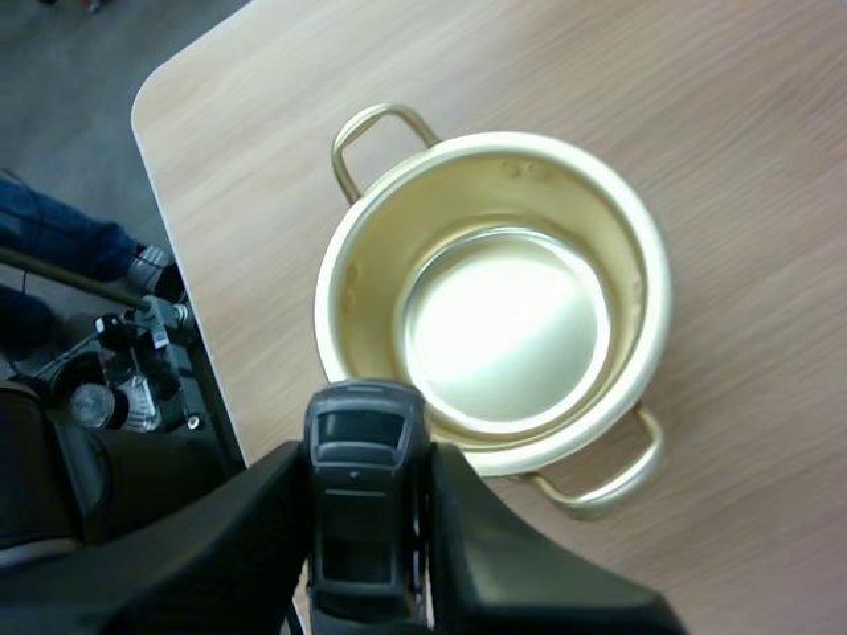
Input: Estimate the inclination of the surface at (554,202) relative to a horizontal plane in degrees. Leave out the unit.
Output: 78
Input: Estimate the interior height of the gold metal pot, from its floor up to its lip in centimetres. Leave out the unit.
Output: 6.5
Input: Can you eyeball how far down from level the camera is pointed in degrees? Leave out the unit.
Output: 67
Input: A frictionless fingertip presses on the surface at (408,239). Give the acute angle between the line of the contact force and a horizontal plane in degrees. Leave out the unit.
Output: 13
